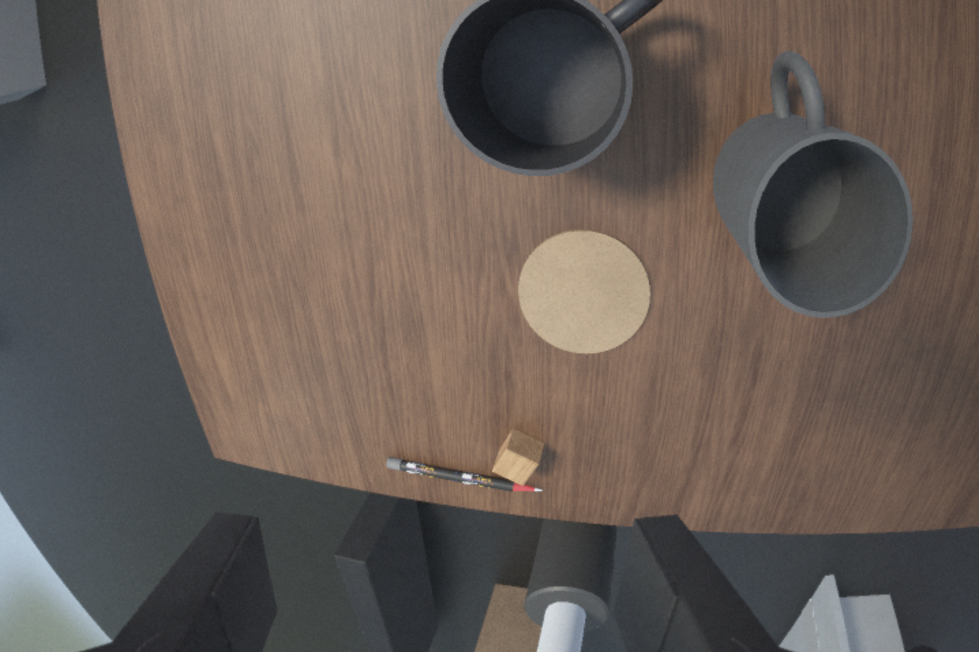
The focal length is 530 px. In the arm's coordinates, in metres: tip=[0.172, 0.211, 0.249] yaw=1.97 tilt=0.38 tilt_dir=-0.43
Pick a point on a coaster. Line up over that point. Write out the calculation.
Coaster: at (584, 291)
Where the gripper would land: (580, 168)
Gap right in the picture ≈ 0.011 m
Gap up in the picture ≈ -0.080 m
Picture right, in the arm's axes = (cos(yaw), sin(yaw)) = (cos(1.97), sin(1.97)) = (-0.389, 0.921)
Picture up, in the arm's axes = (-sin(yaw), cos(yaw)) = (-0.921, -0.389)
Move = gap right · picture right + gap up · picture up = 0.011 · (-0.389, 0.921) + (-0.080) · (-0.921, -0.389) = (0.069, 0.041) m
Target = tip + move = (0.172, 0.211) + (0.069, 0.041) = (0.241, 0.252) m
Distance to move = √(0.069² + 0.041²) = 0.080 m
Lined up already (within 0.02 m)? 0.080 ≥ 0.02, so no
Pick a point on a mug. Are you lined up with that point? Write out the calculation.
Mug: at (537, 81)
Where the gripper would land: (580, 168)
Gap right in the picture ≈ -0.029 m
Gap up in the picture ≈ 0.052 m
Picture right, in the arm's axes = (cos(yaw), sin(yaw)) = (cos(1.97), sin(1.97)) = (-0.389, 0.921)
Picture up, in the arm's axes = (-sin(yaw), cos(yaw)) = (-0.921, -0.389)
Move = gap right · picture right + gap up · picture up = -0.029 · (-0.389, 0.921) + 0.052 · (-0.921, -0.389) = (-0.037, -0.047) m
Target = tip + move = (0.172, 0.211) + (-0.037, -0.047) = (0.135, 0.164) m
Distance to move = √((-0.037)² + (-0.047)²) = 0.060 m
Lined up (within 0.02 m)? 0.060 ≥ 0.02, so no
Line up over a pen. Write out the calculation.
Pen: at (457, 475)
Where the gripper would land: (580, 168)
Gap right in the picture ≈ -0.073 m
Gap up in the picture ≈ -0.265 m
Picture right, in the arm's axes = (cos(yaw), sin(yaw)) = (cos(1.97), sin(1.97)) = (-0.389, 0.921)
Picture up, in the arm's axes = (-sin(yaw), cos(yaw)) = (-0.921, -0.389)
Move = gap right · picture right + gap up · picture up = -0.073 · (-0.389, 0.921) + (-0.265) · (-0.921, -0.389) = (0.272, 0.036) m
Target = tip + move = (0.172, 0.211) + (0.272, 0.036) = (0.444, 0.247) m
Distance to move = √(0.272² + 0.036²) = 0.274 m
Lined up already (within 0.02 m)? 0.274 ≥ 0.02, so no
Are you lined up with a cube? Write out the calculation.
Cube: at (518, 457)
Where the gripper would land: (580, 168)
Gap right in the picture ≈ -0.019 m
Gap up in the picture ≈ -0.213 m
Picture right, in the arm's axes = (cos(yaw), sin(yaw)) = (cos(1.97), sin(1.97)) = (-0.389, 0.921)
Picture up, in the arm's axes = (-sin(yaw), cos(yaw)) = (-0.921, -0.389)
Move = gap right · picture right + gap up · picture up = -0.019 · (-0.389, 0.921) + (-0.213) · (-0.921, -0.389) = (0.204, 0.065) m
Target = tip + move = (0.172, 0.211) + (0.204, 0.065) = (0.376, 0.276) m
Distance to move = √(0.204² + 0.065²) = 0.214 m
Lined up (within 0.02 m)? 0.214 ≥ 0.02, so no
